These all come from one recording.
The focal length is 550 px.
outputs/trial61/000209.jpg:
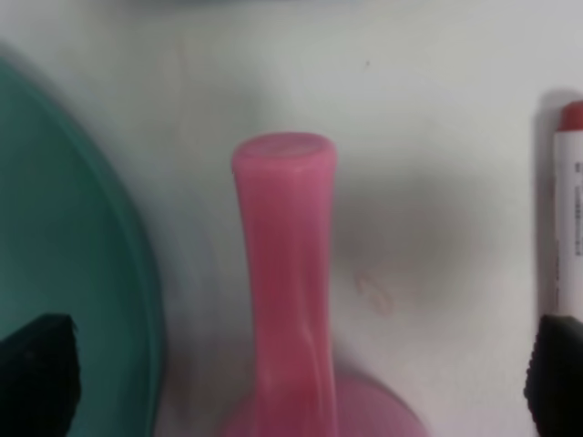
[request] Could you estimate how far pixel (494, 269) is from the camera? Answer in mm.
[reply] 161 millimeters.
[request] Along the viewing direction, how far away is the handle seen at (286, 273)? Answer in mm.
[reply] 105 millimeters.
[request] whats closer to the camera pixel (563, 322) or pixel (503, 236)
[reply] Pixel (563, 322).
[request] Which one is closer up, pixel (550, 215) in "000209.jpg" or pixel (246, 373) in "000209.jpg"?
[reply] Pixel (550, 215) in "000209.jpg".
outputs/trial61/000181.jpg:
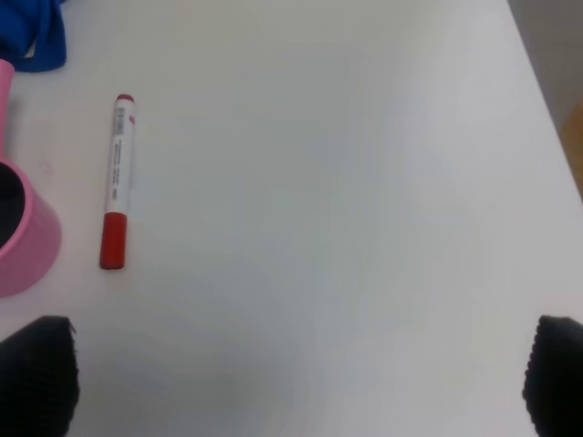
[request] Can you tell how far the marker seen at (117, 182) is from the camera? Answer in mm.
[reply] 391 millimeters.
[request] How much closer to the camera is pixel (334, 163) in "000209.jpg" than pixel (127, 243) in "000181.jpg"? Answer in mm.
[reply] 220 millimeters.
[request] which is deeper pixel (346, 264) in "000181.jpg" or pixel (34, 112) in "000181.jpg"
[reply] Pixel (34, 112) in "000181.jpg".
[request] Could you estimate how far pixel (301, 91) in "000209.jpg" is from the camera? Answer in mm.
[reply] 165 millimeters.
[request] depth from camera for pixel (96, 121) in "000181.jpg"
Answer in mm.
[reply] 436 millimeters.
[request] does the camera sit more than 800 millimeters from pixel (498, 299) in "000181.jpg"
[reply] No.
